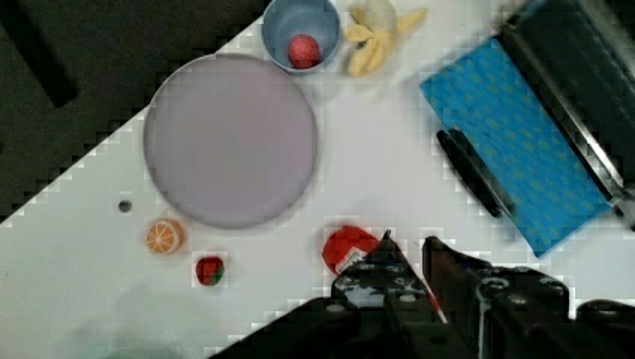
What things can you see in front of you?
I can see a round greyish plate, a small bowl, a banana-like toy, an orange slice, a strawberry, a red object near the gripper, and a blue patterned item with a black object on it.
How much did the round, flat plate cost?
I can't tell from the photo.
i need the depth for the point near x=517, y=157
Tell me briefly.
627 millimeters from the camera.
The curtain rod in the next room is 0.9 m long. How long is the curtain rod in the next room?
0.9 m.
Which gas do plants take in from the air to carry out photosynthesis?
Plants take in carbon dioxide for photosynthesis.
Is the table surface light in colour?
Yes, the table surface is light in colour.
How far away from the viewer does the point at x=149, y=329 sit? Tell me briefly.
I'd say 658 millimeters.
